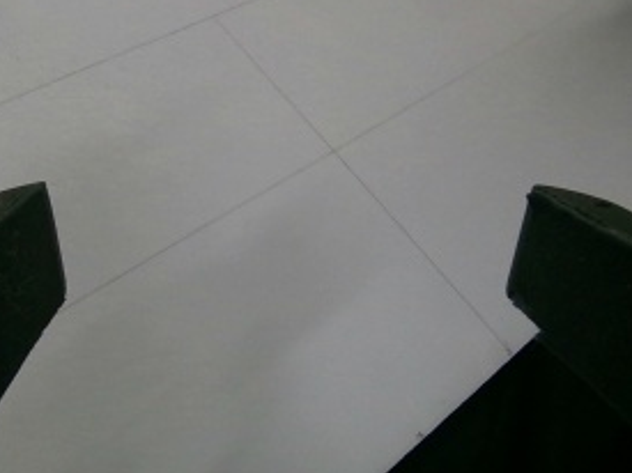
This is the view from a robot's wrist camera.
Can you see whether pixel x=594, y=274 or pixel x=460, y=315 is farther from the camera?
pixel x=460, y=315
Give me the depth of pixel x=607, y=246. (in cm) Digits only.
7.7
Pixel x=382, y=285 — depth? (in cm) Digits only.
19.6
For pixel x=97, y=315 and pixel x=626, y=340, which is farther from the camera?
pixel x=97, y=315
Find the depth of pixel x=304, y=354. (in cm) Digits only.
17.6
